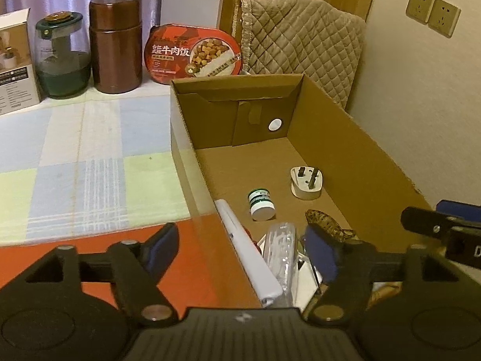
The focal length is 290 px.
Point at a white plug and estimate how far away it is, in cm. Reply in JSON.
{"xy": [306, 179], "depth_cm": 43.3}
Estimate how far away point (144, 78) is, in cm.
62.5
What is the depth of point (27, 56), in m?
0.425
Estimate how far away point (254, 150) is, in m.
0.495
